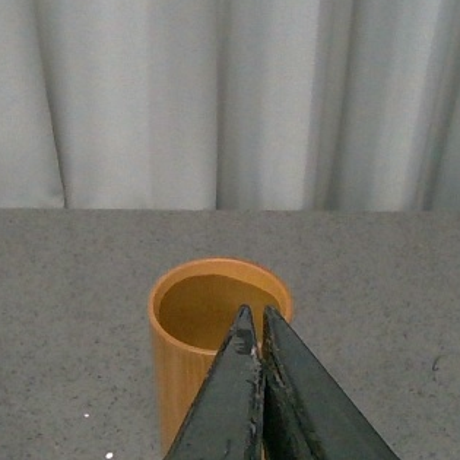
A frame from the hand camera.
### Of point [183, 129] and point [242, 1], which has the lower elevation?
point [183, 129]

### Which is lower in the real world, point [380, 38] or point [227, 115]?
point [227, 115]

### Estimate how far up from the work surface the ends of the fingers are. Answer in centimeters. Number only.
28.2

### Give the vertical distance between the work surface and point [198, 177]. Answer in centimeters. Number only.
3.8

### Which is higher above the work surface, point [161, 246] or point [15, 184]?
point [15, 184]

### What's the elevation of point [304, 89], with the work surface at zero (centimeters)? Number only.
13.5

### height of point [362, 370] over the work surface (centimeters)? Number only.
0.0

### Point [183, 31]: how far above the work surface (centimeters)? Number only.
19.9

